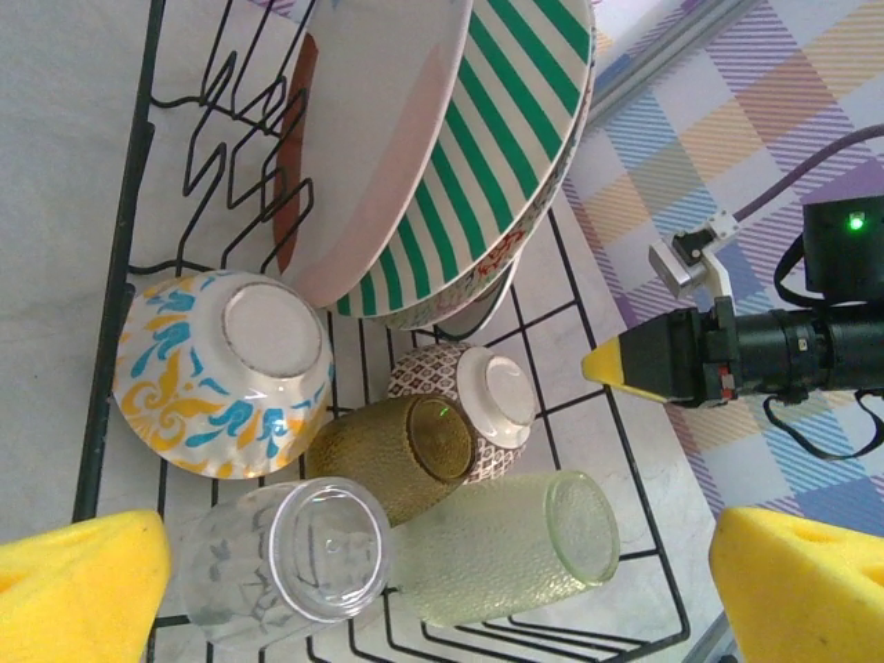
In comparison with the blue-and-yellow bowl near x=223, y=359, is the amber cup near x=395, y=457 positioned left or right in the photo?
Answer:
Right
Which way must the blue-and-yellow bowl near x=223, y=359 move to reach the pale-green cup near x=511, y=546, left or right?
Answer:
Right
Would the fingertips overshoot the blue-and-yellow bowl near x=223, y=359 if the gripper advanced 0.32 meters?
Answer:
Yes
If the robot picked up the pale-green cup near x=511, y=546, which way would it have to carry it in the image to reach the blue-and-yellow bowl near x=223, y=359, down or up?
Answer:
Up
